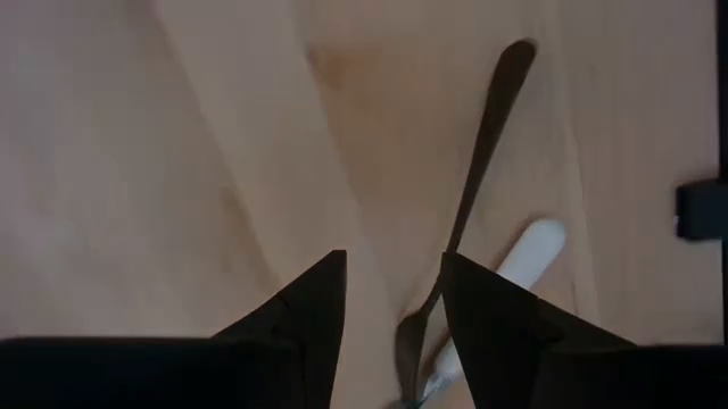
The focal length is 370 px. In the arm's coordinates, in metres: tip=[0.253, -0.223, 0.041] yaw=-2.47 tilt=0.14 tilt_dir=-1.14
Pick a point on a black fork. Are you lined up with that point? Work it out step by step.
Black fork: at (472, 181)
Spot straight below the gripper: (386, 225)
Offset right in the picture ≈ 0.036 m
Offset up in the picture ≈ 0.020 m
Picture right, in the arm's axes = (cos(yaw), sin(yaw)) = (cos(-2.47), sin(-2.47)) = (-0.783, -0.622)
Picture up, in the arm's axes = (-sin(yaw), cos(yaw)) = (0.622, -0.783)
Move = offset right · picture right + offset up · picture up = 0.036 · (-0.783, -0.622) + 0.020 · (0.622, -0.783) = (-0.016, -0.038) m
New position = tip + move = (0.253, -0.223) + (-0.016, -0.038) = (0.237, -0.261) m
Length of the move = √((-0.016)² + (-0.038)²) = 0.041 m
Lined up (within 0.02 m)? 0.041 ≥ 0.02, so no
